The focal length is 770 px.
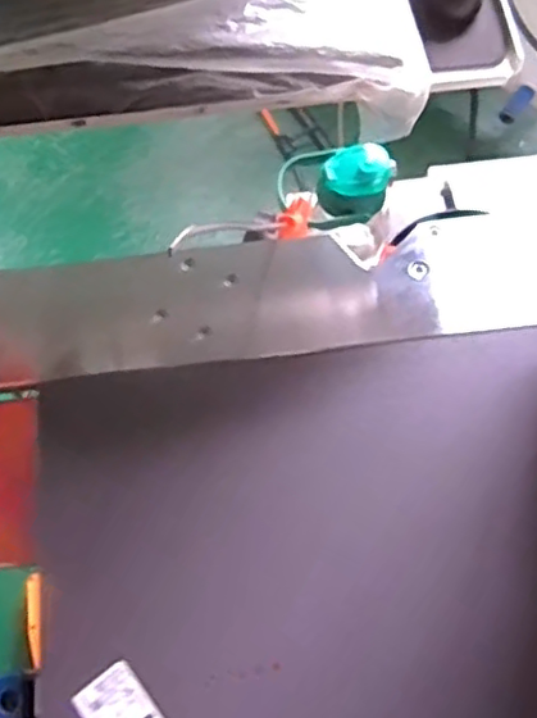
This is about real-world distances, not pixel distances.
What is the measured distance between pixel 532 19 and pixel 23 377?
141.7 centimetres

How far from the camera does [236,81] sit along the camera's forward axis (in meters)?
0.531

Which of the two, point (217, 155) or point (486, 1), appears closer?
point (486, 1)

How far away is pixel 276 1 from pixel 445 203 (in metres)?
0.619

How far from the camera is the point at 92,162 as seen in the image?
1.846 m

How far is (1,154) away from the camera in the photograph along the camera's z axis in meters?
1.868

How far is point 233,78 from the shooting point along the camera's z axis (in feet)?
1.738

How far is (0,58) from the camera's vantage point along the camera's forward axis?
0.494 m

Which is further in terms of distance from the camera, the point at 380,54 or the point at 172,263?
the point at 172,263

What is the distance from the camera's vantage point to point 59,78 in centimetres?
54.1

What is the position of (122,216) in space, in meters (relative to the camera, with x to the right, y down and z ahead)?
(-0.365, -0.356, 1.902)

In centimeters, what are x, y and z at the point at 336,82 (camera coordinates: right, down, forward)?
(4.7, -19.2, 53.7)

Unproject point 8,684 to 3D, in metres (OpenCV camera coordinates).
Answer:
(-0.186, 0.232, 0.543)

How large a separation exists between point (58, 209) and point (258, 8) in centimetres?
143.4

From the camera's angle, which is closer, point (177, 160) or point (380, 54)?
point (380, 54)

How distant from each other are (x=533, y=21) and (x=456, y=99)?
29.1cm

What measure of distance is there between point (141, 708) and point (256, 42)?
45.4 cm

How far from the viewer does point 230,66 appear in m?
0.520

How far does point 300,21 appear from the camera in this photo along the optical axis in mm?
527

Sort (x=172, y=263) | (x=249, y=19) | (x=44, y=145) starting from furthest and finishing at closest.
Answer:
(x=44, y=145), (x=172, y=263), (x=249, y=19)

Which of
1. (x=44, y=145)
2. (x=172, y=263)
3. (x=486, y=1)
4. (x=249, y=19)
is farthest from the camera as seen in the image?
(x=44, y=145)

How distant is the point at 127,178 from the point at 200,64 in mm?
1406

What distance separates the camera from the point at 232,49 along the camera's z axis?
510 millimetres
